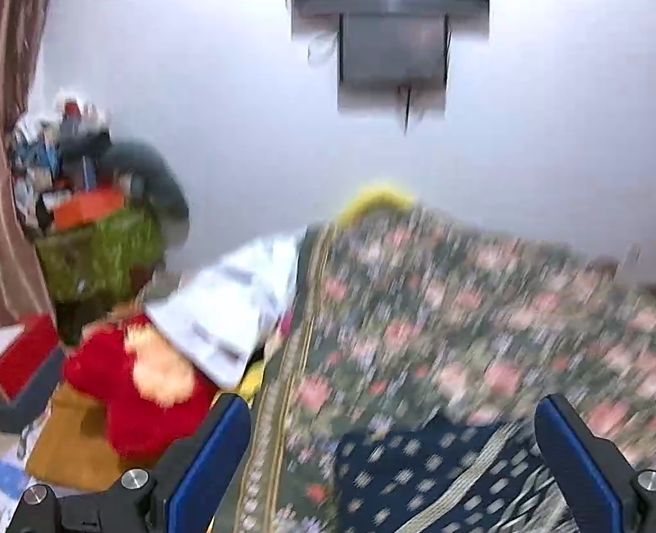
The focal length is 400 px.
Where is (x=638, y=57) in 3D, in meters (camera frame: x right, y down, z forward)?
(1.321, -0.987, 1.165)

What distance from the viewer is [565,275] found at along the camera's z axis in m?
0.727

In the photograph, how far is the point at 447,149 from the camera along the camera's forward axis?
58.91 inches

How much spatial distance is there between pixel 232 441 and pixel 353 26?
4.953ft

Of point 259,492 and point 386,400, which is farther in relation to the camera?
point 386,400

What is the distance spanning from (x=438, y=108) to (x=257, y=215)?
880 millimetres

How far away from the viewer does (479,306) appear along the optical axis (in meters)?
0.698

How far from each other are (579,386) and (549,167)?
1330 mm

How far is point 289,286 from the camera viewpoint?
31.38 inches

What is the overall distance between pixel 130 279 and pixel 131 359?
40.62 inches

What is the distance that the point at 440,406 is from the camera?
1.581ft

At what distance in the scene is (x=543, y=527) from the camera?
23.5cm

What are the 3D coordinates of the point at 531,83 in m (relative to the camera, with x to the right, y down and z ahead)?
(0.789, -0.767, 1.324)

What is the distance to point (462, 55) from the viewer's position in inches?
52.27

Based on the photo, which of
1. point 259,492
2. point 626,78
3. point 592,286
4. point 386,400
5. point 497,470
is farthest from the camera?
point 626,78

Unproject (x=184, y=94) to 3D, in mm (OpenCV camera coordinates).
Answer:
(-636, -732, 1504)

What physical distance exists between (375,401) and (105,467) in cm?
43.0

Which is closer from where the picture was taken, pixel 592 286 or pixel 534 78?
pixel 592 286

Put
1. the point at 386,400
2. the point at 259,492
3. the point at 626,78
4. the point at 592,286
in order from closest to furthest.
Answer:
1. the point at 259,492
2. the point at 386,400
3. the point at 592,286
4. the point at 626,78

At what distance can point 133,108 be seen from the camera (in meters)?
1.539

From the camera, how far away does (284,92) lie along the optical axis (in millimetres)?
1473

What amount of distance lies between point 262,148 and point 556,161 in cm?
124.1

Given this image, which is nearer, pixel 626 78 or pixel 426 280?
pixel 426 280
